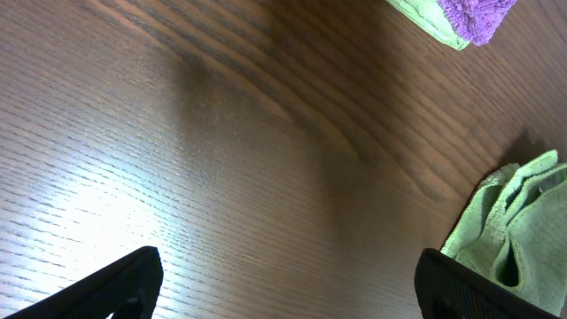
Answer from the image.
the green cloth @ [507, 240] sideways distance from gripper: 20.9 cm to the right
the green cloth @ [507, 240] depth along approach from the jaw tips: 13.7 cm
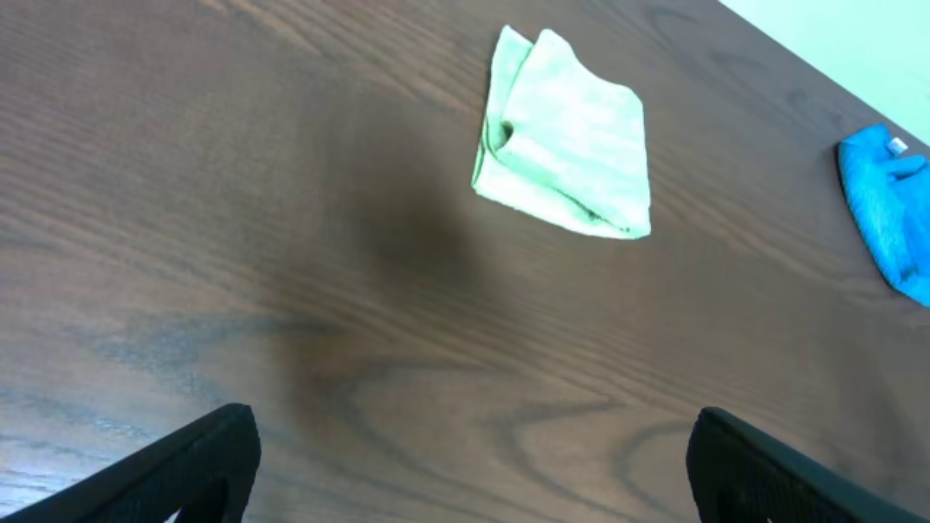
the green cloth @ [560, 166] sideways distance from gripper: 6.7 cm to the right
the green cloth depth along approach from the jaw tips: 27.2 cm
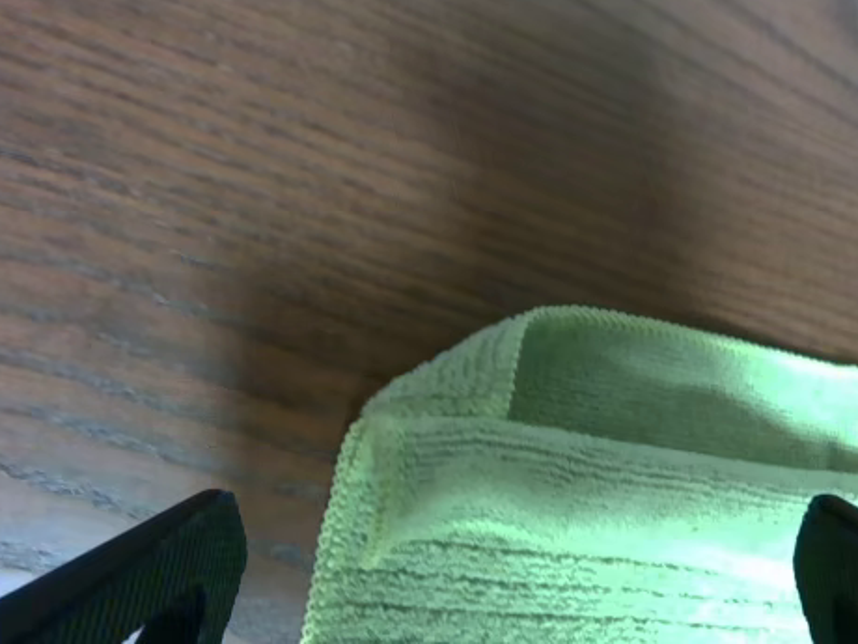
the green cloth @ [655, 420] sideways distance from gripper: 4.2 cm to the right
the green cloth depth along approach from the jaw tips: 7.4 cm
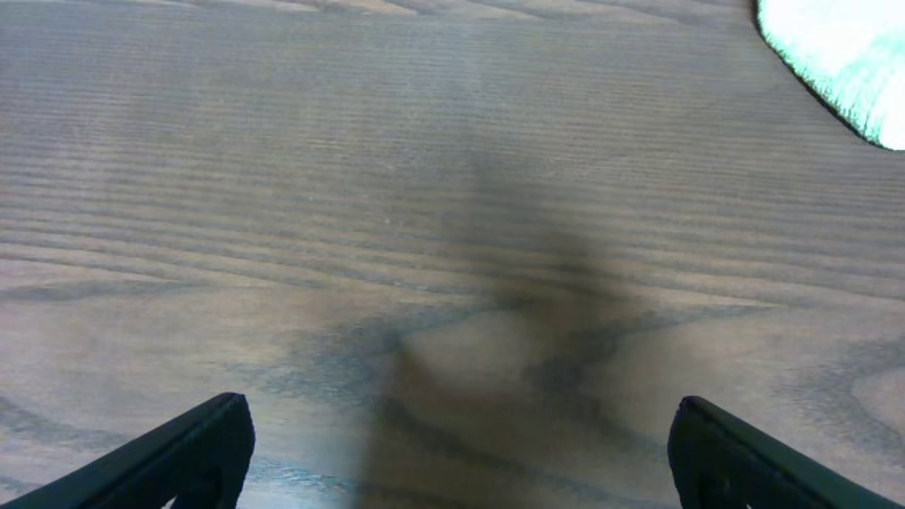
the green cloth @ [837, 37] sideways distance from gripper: 22.4 cm to the right
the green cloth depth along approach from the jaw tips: 22.5 cm
